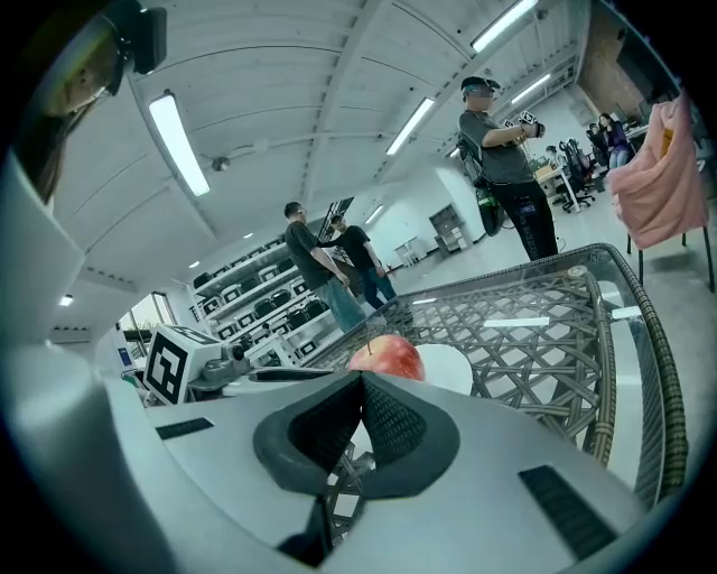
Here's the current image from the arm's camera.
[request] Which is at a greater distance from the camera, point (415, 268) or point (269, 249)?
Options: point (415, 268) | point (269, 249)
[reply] point (415, 268)
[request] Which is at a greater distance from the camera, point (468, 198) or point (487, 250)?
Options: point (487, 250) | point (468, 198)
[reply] point (468, 198)
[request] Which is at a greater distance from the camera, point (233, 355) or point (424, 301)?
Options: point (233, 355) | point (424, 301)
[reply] point (424, 301)
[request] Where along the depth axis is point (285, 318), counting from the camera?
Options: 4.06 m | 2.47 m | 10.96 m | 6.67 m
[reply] 2.47 m
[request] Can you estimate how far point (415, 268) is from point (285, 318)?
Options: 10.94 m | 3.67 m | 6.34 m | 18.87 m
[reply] 3.67 m
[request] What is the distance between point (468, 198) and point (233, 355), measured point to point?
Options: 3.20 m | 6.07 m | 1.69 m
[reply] 6.07 m
